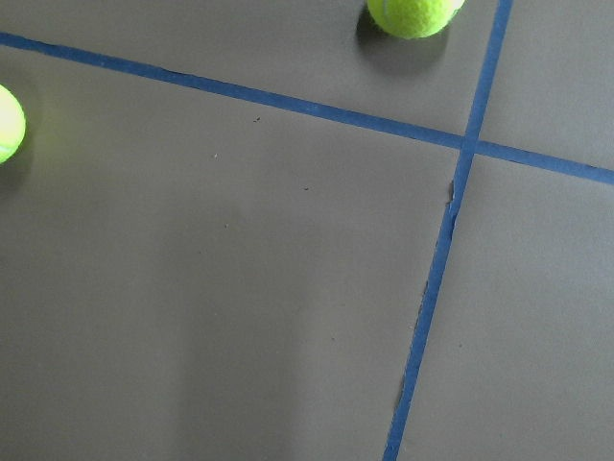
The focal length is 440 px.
How far off is point (331,73) from whoever took this picture? Answer in a sentence.
Measured from the camera, point (331,73) is 0.336 m away.
What is the depth value of point (461,394)? Answer in a sentence.
The camera's distance to point (461,394) comes out to 0.331 m.
Compute the depth of point (584,254) in camera coordinates. Answer in a sentence.
Looking through the camera, point (584,254) is about 0.325 m away.
Please tell me the depth of point (418,181) as seen from the camera. Answer in a sentence.
Relative to the camera, point (418,181) sits at a depth of 0.332 m.
